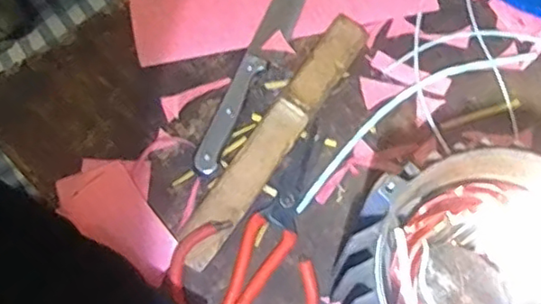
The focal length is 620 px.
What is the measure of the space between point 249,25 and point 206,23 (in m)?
0.039

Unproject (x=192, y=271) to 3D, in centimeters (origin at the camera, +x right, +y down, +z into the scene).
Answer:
(-6.0, 9.3, 47.5)

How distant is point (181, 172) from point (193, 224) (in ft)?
0.163

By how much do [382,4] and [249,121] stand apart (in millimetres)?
164

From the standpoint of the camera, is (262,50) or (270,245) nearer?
(270,245)

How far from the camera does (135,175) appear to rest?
0.501 meters

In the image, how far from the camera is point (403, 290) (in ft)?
1.122

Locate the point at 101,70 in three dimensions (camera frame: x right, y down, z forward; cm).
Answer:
(-14.7, -7.1, 53.6)

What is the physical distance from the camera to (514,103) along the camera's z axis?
0.526 metres

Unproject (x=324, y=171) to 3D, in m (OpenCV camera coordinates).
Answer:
(0.044, 0.016, 0.504)

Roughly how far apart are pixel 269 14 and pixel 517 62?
0.220m

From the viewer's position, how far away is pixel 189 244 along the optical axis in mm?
477

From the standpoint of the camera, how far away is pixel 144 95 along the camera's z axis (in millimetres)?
529

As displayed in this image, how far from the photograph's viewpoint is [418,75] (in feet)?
1.745

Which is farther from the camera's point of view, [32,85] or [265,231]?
[32,85]

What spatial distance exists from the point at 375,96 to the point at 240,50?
12.4 cm

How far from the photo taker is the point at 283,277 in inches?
18.86

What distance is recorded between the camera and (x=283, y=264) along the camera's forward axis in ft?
1.591

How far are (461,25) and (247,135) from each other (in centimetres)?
21.5

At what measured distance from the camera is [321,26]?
1.801 feet
